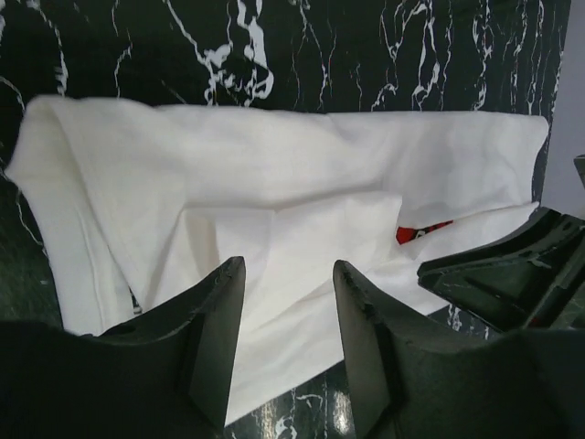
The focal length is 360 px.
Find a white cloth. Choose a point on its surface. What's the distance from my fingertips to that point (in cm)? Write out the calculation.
Where the fingertips would meet: pixel (289, 269), depth ≈ 14.9 cm
White cloth: pixel (143, 194), depth ≈ 20.8 cm
Forward = object depth − fingertip depth = 20.8 − 14.9 = 5.9 cm
Right of the fingertips ≈ -8.6 cm
Down from the fingertips ≈ -3.6 cm
Straight-line distance = √(forward² + right² + down²) = √(5.9² + (-8.6)² + (-3.6)²) = 11.0 cm
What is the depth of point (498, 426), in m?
0.039
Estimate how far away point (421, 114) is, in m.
0.354
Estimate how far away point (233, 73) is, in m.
0.239
